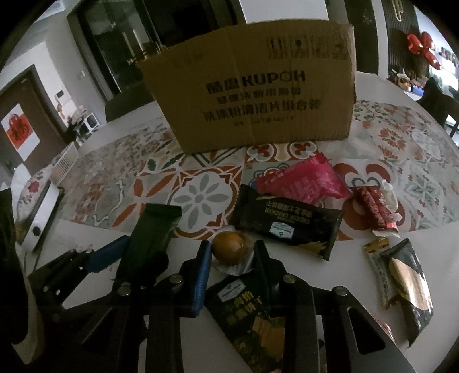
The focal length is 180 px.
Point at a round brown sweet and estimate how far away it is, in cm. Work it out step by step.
Location: (228, 248)
Edges: (214, 237), (242, 257)
Span in pixels = √((242 − 214)² + (257 − 237)²) = 34 px
Actual span ≈ 2.4 cm
Depth = focal length × actual span / span in pixels = 180 × 2.4 / 34 = 12.7 cm
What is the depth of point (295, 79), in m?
0.140
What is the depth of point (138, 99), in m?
0.644
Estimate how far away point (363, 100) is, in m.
0.248
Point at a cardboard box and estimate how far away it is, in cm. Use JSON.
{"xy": [276, 81], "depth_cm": 14.5}
